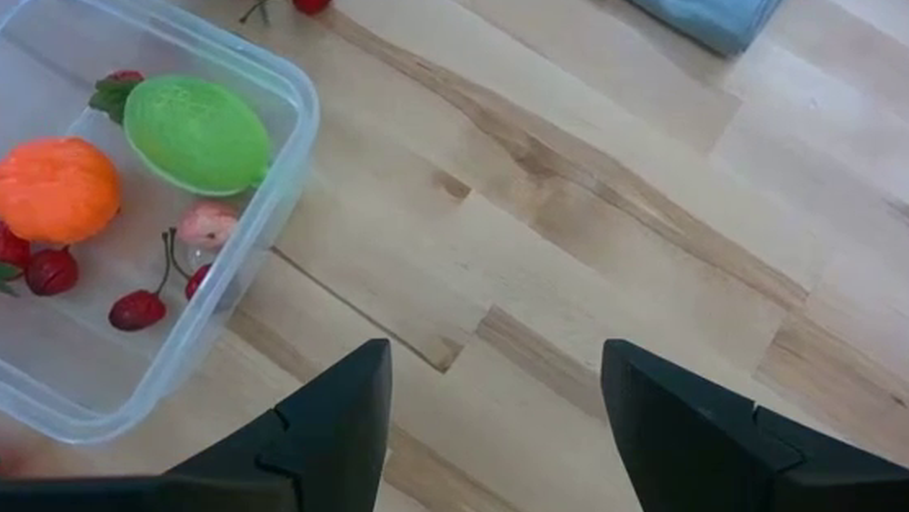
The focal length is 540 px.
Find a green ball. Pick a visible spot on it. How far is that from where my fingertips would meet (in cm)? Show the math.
Where the fingertips would meet: pixel (512, 362), depth: about 10.9 cm
Green ball: pixel (198, 134), depth: about 23.4 cm
Forward = object depth - fingertip depth = 23.4 - 10.9 = 12.5 cm
Right of the fingertips: about -12.6 cm
Down from the fingertips: about -7.9 cm
Straight-line distance = sqrt(forward^2 + right^2 + down^2) = sqrt(12.5^2 + (-12.6)^2 + (-7.9)^2) = 19.4 cm
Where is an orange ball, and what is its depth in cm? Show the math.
Pixel: (54, 188)
Edge pixels: (56, 138), (56, 244)
Apparent span = 244 - 138 = 106 px
Real span: about 5.0 cm
Depth = focal length * real span / apparent span = 540 * 5.0 / 106 = 25.5 cm
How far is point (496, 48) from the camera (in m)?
0.302
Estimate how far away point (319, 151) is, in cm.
28.8
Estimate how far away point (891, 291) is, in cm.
28.0
